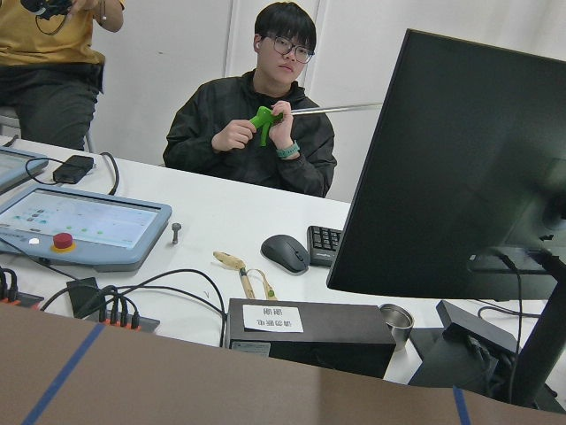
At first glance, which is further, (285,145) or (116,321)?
(285,145)

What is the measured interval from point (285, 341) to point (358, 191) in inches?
8.65

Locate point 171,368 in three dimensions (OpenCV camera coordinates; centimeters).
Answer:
(-11.6, 16.1, 41.8)

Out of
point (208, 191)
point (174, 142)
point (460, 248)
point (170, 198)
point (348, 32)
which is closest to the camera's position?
point (460, 248)

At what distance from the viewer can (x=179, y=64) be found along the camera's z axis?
2194 mm

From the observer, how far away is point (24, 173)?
89.7 cm

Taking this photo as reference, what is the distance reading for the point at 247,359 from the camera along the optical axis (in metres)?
0.444

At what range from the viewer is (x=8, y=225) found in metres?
0.717

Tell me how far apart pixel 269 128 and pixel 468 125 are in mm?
820

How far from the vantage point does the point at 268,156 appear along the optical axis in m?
1.255

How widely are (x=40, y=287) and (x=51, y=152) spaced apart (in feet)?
1.847

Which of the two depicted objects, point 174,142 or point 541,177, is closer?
point 541,177

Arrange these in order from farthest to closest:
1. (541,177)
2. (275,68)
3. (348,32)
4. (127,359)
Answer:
(348,32)
(275,68)
(541,177)
(127,359)

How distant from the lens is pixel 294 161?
121.4 cm

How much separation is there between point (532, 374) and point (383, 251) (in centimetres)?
25.2

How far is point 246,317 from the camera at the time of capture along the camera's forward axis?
1.820 ft

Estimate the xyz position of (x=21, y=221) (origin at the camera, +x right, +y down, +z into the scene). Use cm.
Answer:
(-47.0, 1.9, 73.1)

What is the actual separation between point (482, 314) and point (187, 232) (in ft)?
1.942

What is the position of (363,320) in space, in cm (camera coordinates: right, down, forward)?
(11.5, 15.9, 59.2)

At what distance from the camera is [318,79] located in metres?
2.162

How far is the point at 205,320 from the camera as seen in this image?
63.3 cm

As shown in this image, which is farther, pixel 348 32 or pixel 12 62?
pixel 348 32

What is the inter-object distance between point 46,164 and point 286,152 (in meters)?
0.618
